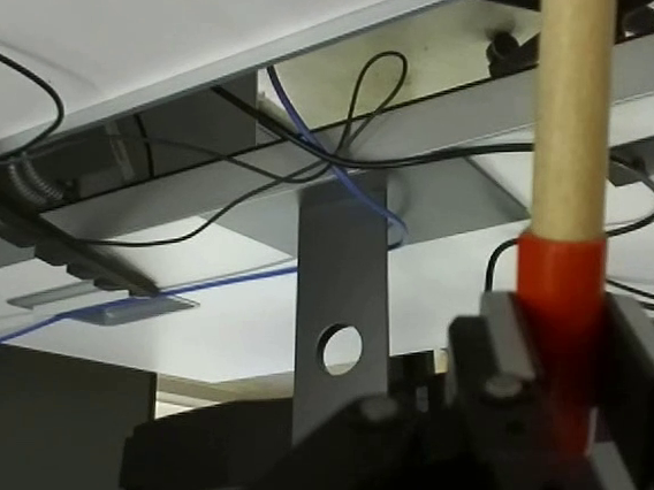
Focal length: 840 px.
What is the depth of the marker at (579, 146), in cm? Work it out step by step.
Actual size ≈ 1.3 cm
Endpoints: (534, 145), (606, 148)
Size in pixels = √((606 - 534)² + (148 - 145)²) = 72 px
Depth = focal length × actual size / size in pixels = 840 × 1.3 / 72 = 15.2 cm
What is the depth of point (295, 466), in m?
0.11
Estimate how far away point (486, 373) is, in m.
0.14
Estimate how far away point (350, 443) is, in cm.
11.4
